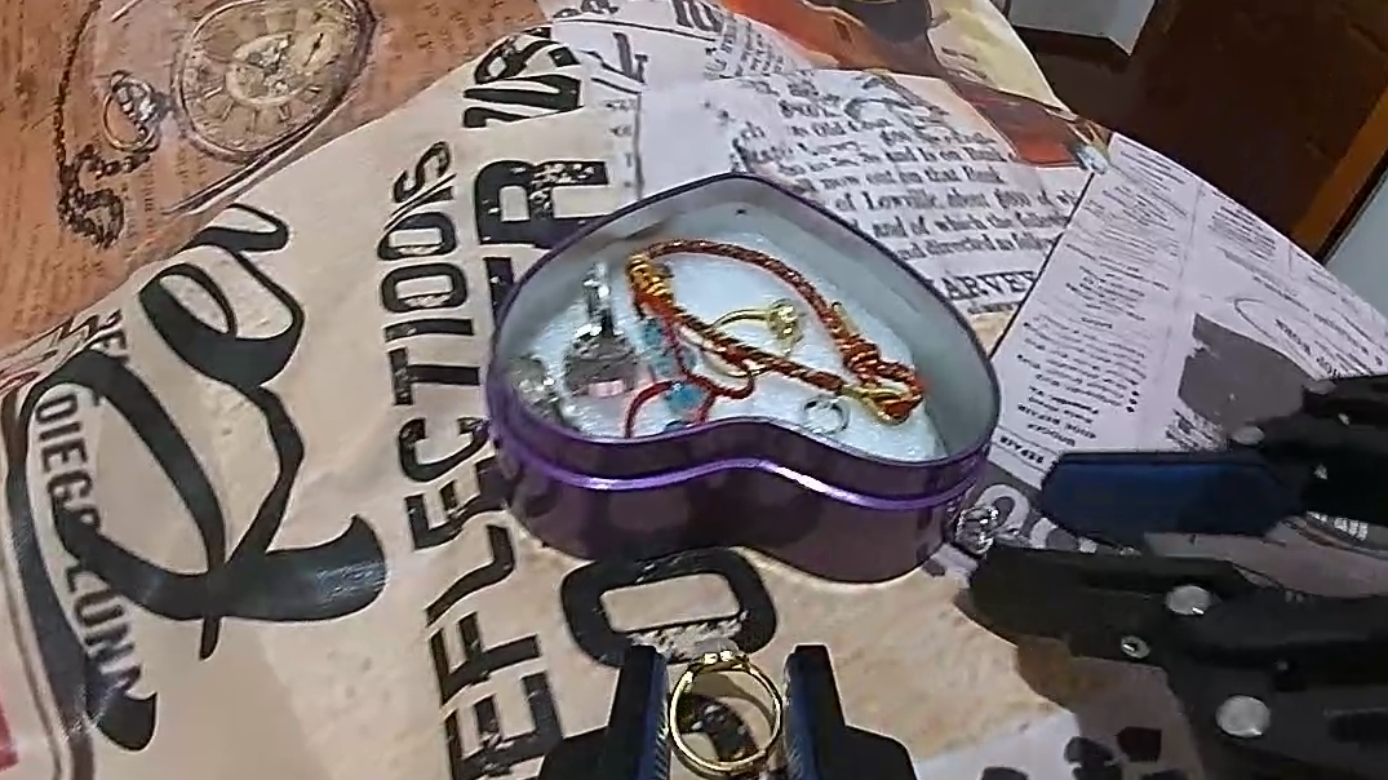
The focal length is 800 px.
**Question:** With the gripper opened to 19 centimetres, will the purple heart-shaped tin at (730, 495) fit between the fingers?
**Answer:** Yes

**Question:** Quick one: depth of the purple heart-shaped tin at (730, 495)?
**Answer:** 14.6 centimetres

